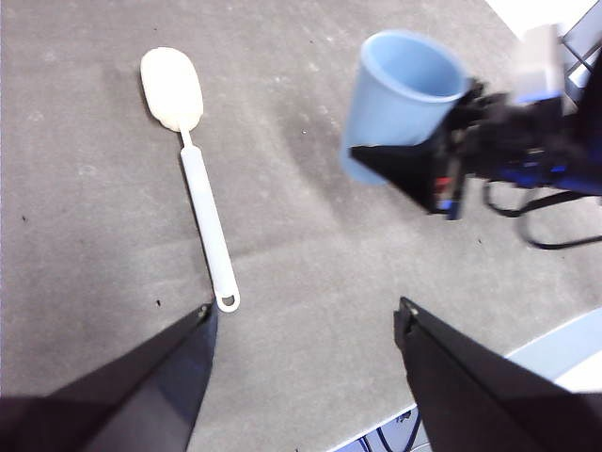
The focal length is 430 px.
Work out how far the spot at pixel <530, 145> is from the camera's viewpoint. 32.0 centimeters
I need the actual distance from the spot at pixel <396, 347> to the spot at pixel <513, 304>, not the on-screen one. 18.2 centimeters
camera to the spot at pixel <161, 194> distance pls 39.4 centimeters
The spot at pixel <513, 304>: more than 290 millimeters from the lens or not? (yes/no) yes
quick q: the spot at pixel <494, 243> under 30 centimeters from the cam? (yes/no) no
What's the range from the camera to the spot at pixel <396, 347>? 40.5 centimeters
